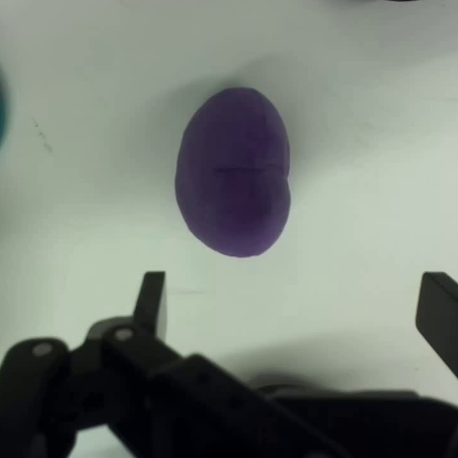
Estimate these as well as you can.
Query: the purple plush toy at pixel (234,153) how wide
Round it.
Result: 2 in
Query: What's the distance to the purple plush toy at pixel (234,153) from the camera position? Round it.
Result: 9 in
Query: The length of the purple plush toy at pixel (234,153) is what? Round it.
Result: 3 in
